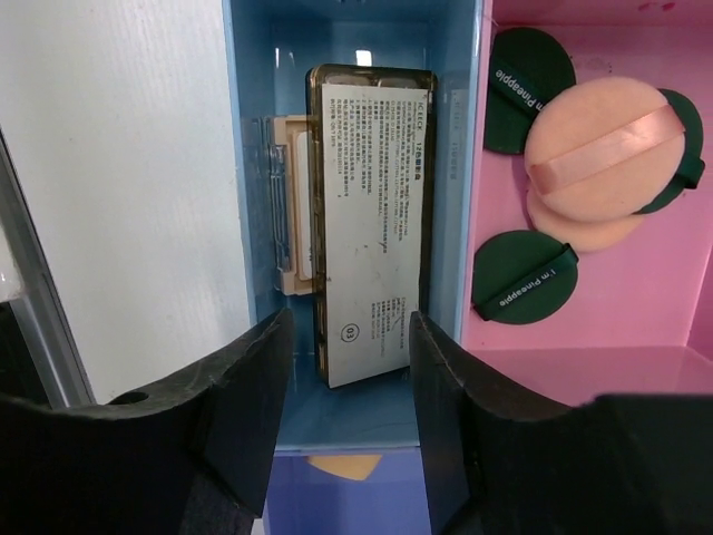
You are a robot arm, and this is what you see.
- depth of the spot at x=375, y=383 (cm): 20.3
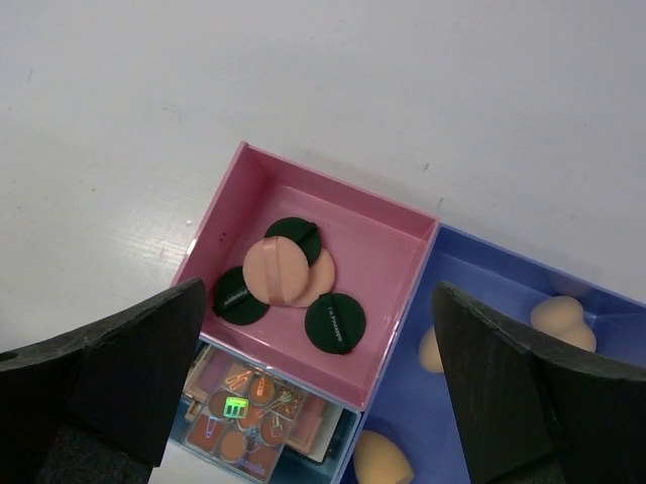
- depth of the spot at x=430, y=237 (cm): 29.0
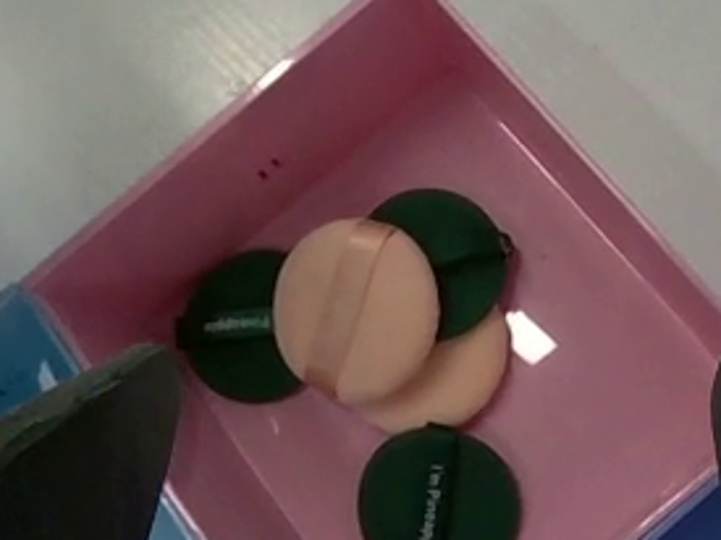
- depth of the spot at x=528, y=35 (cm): 36.4
